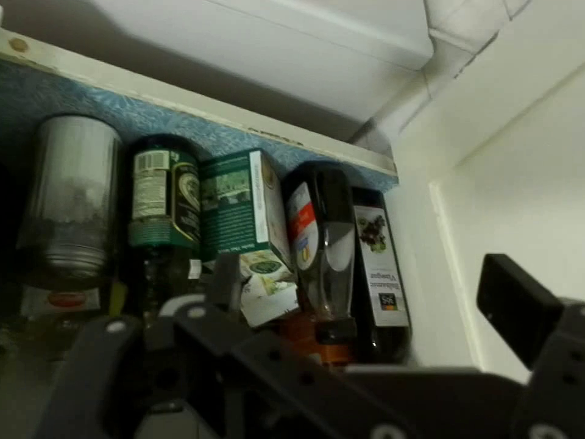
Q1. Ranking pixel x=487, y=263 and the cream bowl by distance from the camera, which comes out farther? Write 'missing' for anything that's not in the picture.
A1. missing

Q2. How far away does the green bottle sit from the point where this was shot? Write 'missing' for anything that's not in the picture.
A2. 37.6cm

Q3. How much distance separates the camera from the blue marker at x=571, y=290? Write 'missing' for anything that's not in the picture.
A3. missing

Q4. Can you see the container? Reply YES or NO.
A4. YES

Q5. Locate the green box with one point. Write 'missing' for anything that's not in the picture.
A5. x=239, y=201

